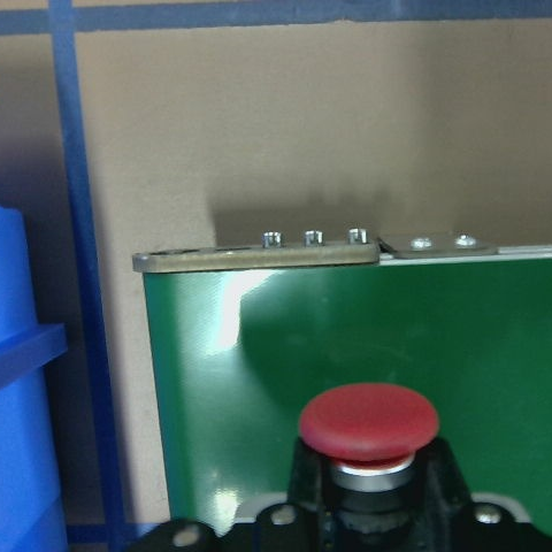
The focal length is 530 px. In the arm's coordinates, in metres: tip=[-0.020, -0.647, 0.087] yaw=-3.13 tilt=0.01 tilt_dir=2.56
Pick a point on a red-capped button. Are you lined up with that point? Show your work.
Red-capped button: pixel (359, 422)
Going straight down, the gripper lands at: (379, 469)
Error right in the picture ≈ -0.007 m
Error up in the picture ≈ 0.023 m
Picture right, in the arm's axes = (cos(yaw), sin(yaw)) = (cos(-3.13), sin(-3.13)) = (-1.000, -0.012)
Picture up, in the arm's axes = (-sin(yaw), cos(yaw)) = (0.012, -1.000)
Move = error right × picture right + error up × picture up = -0.007 × (-1.000, -0.012) + 0.023 × (0.012, -1.000) = (0.007, -0.023) m
Goal = tip + move = (-0.020, -0.647) + (0.007, -0.023) = (-0.013, -0.670) m
Distance to move = √(0.007² + (-0.023)²) = 0.024 m
Lined up (within 0.02 m)? 0.024 ≥ 0.02, so no
